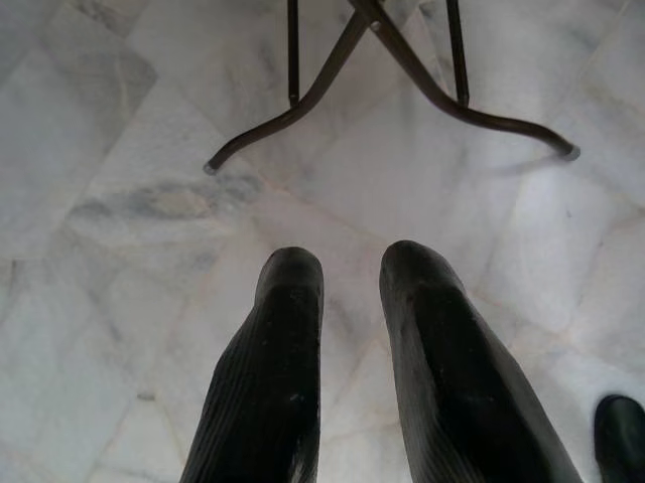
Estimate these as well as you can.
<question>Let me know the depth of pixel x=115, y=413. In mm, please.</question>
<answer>716 mm, roughly.</answer>
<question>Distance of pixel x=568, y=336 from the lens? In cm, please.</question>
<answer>The depth is 62.8 cm.</answer>
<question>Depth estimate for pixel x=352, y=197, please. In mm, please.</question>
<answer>Maybe 725 mm.</answer>
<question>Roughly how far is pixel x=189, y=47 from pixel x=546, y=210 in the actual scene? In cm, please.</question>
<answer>Close to 76.0 cm.</answer>
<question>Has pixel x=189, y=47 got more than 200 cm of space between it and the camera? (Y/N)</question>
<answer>N</answer>
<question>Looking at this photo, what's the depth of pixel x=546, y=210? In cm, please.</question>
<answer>67.0 cm or so.</answer>
